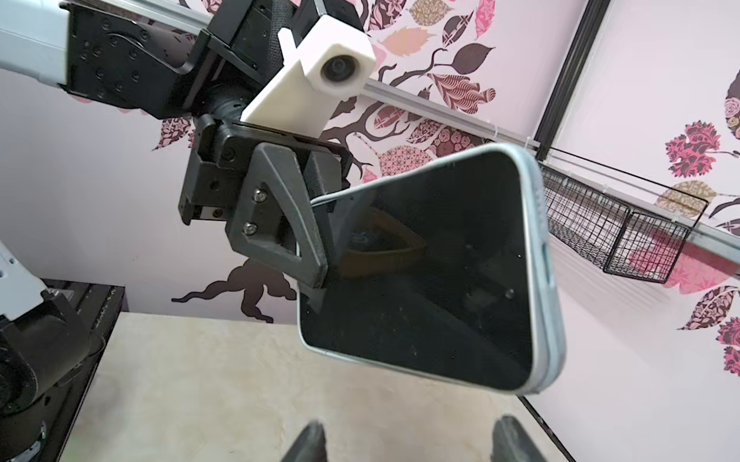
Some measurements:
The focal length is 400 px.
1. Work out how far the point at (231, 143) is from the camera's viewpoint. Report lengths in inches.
8.9
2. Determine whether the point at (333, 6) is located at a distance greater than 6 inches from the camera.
yes
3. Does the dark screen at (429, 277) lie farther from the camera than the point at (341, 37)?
no
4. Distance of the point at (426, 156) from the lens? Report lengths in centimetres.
80.5
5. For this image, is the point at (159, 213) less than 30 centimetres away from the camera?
no
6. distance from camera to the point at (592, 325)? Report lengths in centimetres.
69.8
